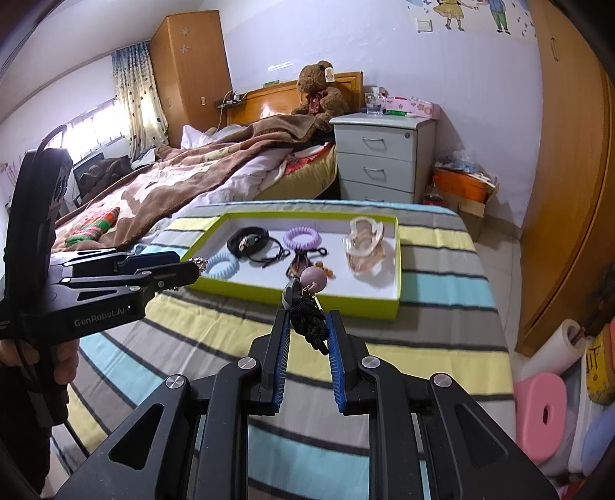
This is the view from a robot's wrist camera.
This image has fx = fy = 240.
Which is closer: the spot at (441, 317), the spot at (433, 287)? spot at (441, 317)
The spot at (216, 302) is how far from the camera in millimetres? 269
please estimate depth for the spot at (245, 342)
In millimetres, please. 222
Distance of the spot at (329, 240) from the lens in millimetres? 331
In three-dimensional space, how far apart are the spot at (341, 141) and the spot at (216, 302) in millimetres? 956
